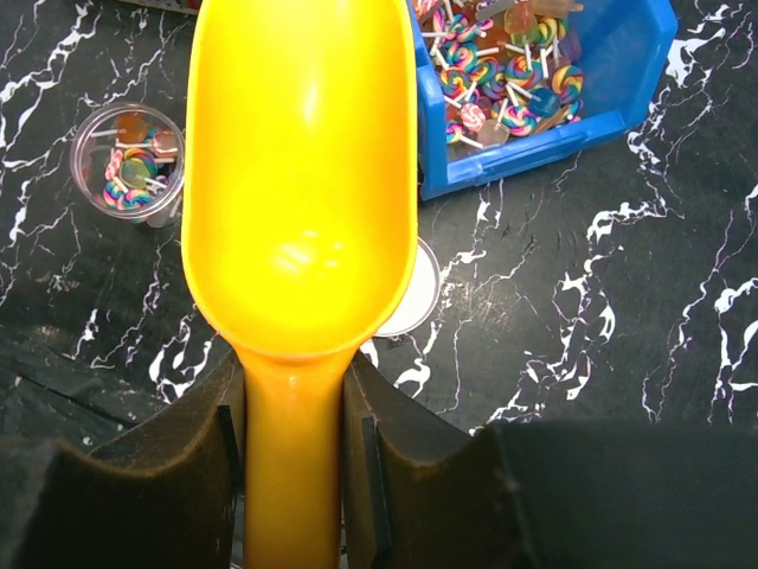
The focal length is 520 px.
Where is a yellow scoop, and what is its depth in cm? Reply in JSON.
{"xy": [300, 200], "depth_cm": 14.5}
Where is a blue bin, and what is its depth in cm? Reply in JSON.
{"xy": [624, 29], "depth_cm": 32.2}
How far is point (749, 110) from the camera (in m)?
0.397
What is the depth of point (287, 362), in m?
0.115
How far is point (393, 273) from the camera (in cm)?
12.8
